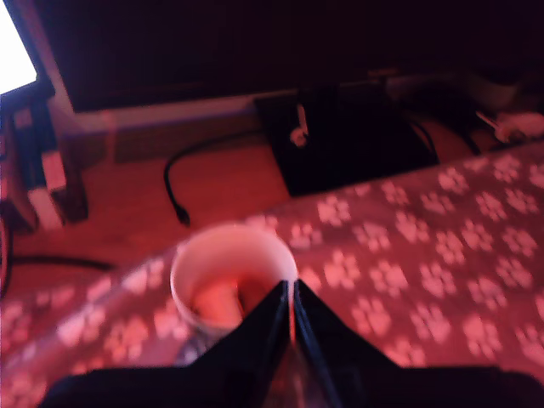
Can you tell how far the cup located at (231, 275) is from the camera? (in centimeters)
30.7 centimeters
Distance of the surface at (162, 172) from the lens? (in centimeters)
41.7 centimeters
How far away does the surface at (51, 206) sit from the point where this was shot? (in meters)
0.337 meters
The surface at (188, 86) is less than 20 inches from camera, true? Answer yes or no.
Yes
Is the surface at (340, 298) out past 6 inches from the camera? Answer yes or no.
Yes
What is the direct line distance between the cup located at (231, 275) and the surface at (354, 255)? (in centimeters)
11.1 centimeters
